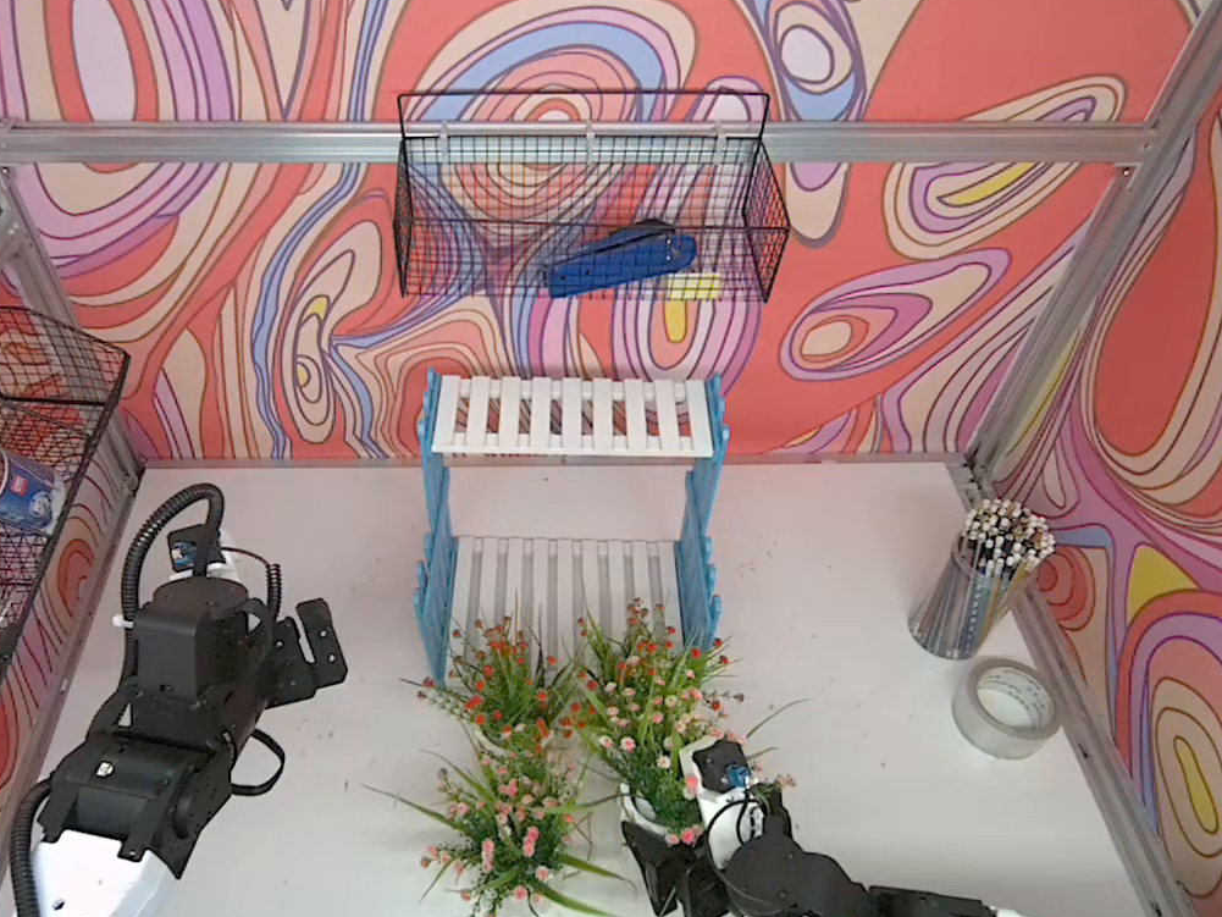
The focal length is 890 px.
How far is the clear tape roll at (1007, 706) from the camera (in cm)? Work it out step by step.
Physical size ≈ 12.2 cm
Opposite edges: (952, 706), (1062, 706)
Size in pixels = 1062 - 952 = 110 px
Depth = focal length × physical size / size in pixels = 890 × 12.2 / 110 = 98.7 cm
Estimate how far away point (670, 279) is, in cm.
84.9
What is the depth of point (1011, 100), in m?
0.907
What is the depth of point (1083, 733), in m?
0.999
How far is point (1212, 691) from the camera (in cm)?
85.3
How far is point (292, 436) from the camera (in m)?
1.232
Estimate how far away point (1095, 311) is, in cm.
104.1
